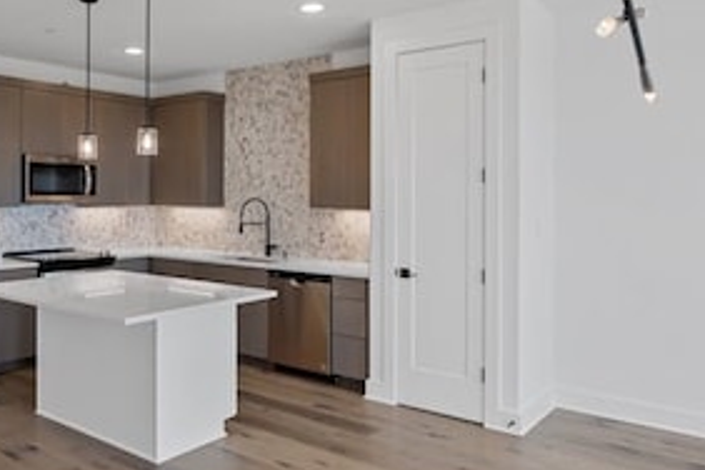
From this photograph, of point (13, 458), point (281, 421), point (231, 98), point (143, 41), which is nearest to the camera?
point (13, 458)

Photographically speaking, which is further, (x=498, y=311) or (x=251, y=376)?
(x=251, y=376)

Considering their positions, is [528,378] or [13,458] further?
[528,378]

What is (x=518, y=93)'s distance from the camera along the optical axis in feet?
13.5

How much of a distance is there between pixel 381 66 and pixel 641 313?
227cm

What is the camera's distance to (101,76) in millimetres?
6306

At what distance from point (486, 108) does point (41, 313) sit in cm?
313

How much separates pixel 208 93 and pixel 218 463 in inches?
144

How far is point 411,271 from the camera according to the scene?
4.59 meters

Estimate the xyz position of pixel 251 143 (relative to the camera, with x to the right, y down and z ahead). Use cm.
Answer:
(-99, -87, 614)

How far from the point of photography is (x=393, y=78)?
455cm

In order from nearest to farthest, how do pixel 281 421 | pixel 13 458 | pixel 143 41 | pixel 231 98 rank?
pixel 13 458
pixel 281 421
pixel 143 41
pixel 231 98

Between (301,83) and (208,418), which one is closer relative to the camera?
(208,418)

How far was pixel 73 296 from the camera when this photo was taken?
351cm

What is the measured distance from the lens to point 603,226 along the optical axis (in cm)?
464

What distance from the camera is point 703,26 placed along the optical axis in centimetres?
424

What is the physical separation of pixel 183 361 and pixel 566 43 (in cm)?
323

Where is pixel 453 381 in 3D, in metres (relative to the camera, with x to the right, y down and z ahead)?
(0.59, 0.91, 4.48)

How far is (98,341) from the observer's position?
147 inches

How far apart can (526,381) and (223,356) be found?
6.06 ft

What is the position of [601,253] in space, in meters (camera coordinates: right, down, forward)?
(1.55, 0.10, 4.66)

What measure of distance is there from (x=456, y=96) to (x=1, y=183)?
365cm

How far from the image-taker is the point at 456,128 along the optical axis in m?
4.35
